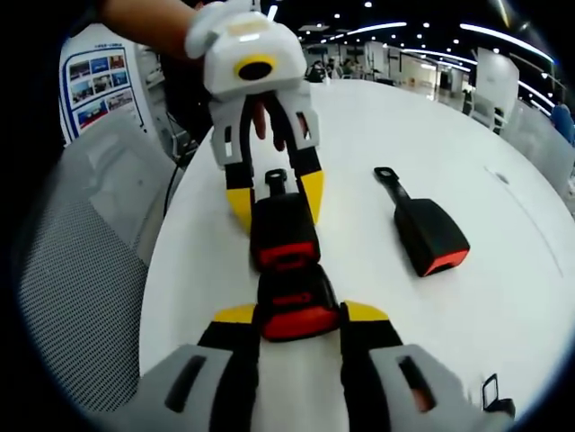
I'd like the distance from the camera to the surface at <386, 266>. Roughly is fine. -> 138 millimetres
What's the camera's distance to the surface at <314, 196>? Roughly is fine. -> 168 millimetres
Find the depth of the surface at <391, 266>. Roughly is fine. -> 137 millimetres
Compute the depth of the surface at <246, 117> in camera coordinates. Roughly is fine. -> 149 millimetres
